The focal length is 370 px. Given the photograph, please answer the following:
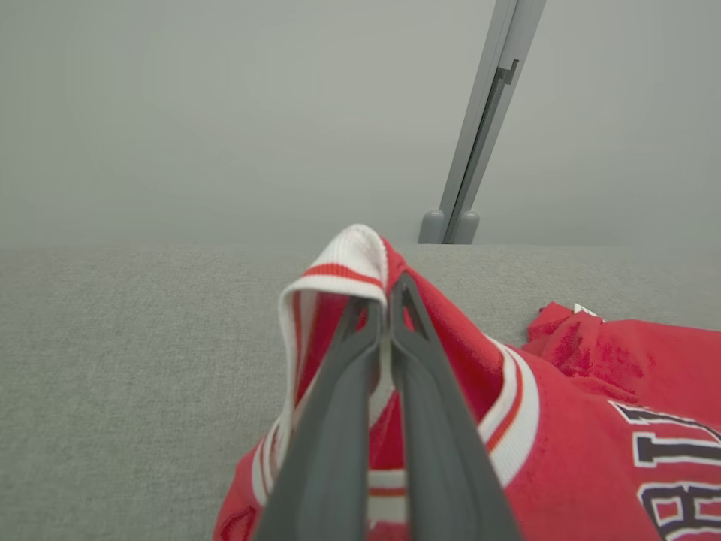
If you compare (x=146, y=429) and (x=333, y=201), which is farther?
(x=333, y=201)

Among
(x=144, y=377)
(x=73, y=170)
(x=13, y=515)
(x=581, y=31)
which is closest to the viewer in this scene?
(x=13, y=515)

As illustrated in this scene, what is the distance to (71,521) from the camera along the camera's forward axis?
17.9 cm

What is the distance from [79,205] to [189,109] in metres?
0.26

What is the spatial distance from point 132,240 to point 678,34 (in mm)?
926

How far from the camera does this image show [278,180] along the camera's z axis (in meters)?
0.60

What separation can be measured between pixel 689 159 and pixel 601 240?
0.707 feet

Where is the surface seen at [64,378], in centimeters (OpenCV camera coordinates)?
(-18.2, 6.6, 23.6)

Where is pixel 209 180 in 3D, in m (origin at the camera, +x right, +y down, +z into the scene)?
(-0.236, -0.141, 0.591)

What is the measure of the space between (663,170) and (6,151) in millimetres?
1084

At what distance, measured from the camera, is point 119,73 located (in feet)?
1.58

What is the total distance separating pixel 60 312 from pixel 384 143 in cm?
44.9

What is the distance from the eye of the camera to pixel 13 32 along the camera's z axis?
1.449 ft

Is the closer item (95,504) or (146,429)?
(95,504)

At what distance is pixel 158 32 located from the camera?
0.45 meters

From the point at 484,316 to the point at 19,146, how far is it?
2.193 ft

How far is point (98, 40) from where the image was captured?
1.496ft

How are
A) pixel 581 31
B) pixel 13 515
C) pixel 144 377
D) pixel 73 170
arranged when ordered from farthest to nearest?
pixel 73 170, pixel 581 31, pixel 144 377, pixel 13 515

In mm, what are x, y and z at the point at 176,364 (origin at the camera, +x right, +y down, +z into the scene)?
(-119, 61, 248)

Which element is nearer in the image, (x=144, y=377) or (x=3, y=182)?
(x=144, y=377)

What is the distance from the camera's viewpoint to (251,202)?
2.038ft

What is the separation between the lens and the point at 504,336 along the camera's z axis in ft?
0.92

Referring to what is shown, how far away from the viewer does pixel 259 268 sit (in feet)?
1.10
